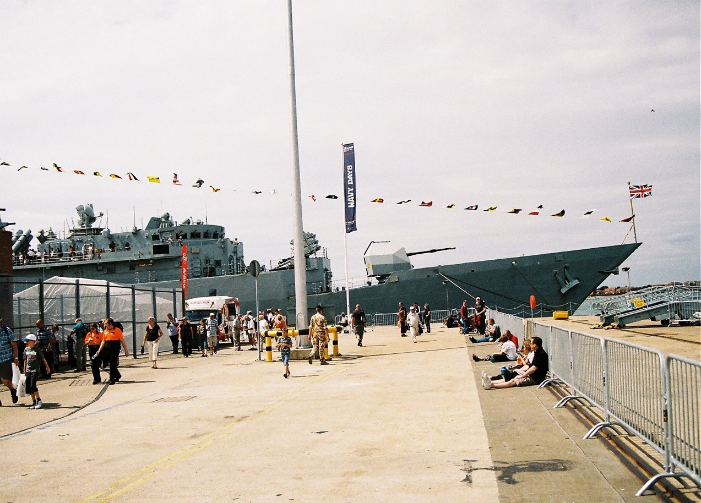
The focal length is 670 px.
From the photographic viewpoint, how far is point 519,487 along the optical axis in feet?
17.4

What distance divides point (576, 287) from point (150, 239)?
88.0ft

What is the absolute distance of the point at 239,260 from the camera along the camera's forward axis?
156ft

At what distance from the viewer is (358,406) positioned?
9.98 m

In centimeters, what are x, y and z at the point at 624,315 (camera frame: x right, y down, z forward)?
(968, 226, 2355)

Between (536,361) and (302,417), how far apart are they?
4.15 metres

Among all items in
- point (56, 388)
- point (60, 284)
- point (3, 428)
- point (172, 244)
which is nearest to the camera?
point (3, 428)

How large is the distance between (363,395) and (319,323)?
5743 millimetres

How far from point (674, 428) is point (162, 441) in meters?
5.73

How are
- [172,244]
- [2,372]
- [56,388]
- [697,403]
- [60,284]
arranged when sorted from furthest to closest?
[172,244]
[60,284]
[56,388]
[2,372]
[697,403]

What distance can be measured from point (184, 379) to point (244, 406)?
218 inches

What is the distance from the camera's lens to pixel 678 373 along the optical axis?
5156mm

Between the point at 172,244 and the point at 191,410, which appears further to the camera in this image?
the point at 172,244

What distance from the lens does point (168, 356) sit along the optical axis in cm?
2419

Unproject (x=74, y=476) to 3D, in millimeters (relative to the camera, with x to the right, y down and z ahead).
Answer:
(-2700, 2202, 6516)

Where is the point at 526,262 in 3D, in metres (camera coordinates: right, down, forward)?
(9.68, 0.62, 36.66)

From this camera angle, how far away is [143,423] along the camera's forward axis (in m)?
9.58

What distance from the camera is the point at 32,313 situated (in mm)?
20875

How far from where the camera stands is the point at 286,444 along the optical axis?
7477 mm

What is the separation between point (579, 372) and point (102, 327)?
52.2 feet

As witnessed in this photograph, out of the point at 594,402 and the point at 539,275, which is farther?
the point at 539,275

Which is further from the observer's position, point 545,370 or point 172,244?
point 172,244

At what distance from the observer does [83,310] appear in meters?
23.0
